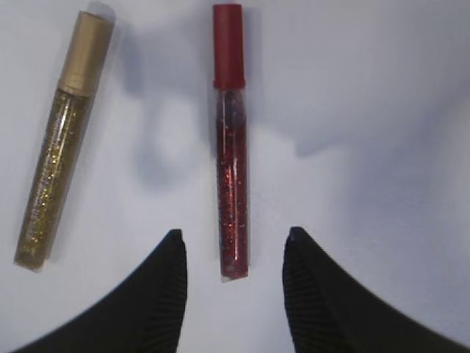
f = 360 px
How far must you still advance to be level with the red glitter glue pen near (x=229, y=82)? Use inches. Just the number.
2.0
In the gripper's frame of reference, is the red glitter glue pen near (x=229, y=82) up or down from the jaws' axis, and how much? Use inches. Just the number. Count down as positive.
-1.6
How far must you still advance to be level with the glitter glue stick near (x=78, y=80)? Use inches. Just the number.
2.1
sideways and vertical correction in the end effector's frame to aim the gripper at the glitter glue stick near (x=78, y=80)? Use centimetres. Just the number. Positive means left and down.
[6.3, -4.2]
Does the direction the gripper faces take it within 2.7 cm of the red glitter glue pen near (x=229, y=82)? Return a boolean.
false
